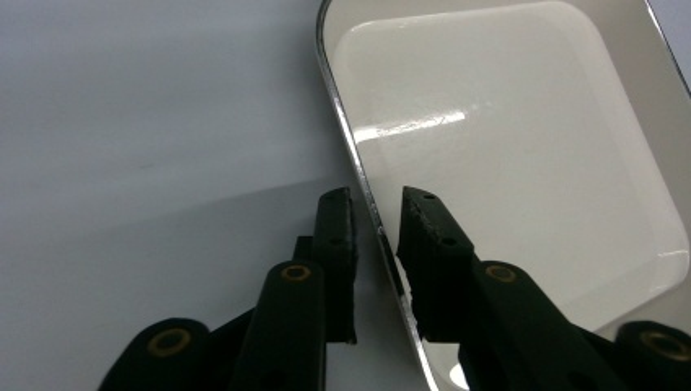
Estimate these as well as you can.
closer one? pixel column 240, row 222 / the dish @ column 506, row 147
Pixel column 240, row 222
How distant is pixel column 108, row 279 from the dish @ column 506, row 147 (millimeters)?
Around 157 mm
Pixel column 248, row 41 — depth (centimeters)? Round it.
Around 13 cm
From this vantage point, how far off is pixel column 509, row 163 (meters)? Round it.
Around 0.16 m
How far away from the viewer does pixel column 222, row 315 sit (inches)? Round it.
Around 4 in
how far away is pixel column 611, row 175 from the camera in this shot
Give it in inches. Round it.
Around 7 in
